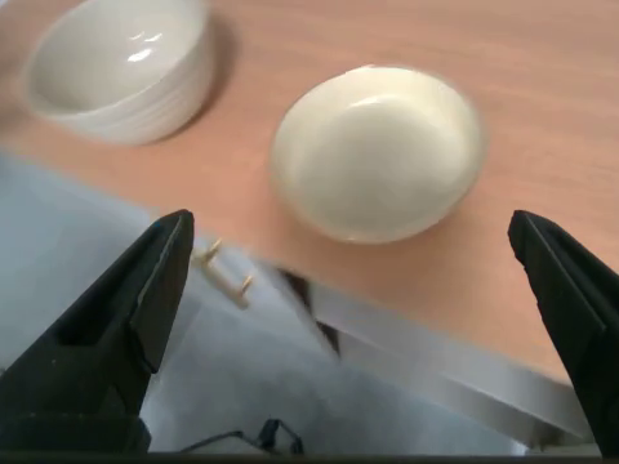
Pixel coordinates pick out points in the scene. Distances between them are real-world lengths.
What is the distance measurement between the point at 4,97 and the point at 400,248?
459mm

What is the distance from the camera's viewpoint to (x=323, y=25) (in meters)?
0.385

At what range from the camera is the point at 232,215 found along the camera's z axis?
0.323 metres

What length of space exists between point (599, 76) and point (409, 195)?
0.163 m

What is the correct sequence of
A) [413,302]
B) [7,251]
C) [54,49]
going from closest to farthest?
1. [413,302]
2. [54,49]
3. [7,251]

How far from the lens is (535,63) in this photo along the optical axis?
0.311m

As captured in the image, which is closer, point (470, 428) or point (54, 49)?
point (54, 49)

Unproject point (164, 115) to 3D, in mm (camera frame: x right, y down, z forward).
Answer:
(-108, -87, 319)

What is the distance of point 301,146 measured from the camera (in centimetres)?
31.2

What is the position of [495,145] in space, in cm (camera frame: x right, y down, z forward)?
(12.9, -6.0, 28.8)

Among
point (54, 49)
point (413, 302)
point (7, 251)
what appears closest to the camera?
point (413, 302)

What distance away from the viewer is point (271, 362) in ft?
3.167

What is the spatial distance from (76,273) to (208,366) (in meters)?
0.378

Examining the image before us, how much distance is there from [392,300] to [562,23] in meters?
0.261

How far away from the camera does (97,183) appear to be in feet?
1.237

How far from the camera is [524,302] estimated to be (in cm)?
24.2

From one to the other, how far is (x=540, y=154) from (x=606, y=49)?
0.351 ft

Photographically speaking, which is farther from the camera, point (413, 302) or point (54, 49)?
point (54, 49)

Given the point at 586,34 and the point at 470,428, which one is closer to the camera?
the point at 586,34

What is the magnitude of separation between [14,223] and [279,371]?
58.6cm

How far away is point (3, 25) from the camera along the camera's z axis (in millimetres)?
516

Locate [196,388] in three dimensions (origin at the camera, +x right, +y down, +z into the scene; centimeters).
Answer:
(-25.9, 36.0, 97.8)

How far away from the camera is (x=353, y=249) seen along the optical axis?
0.284 m
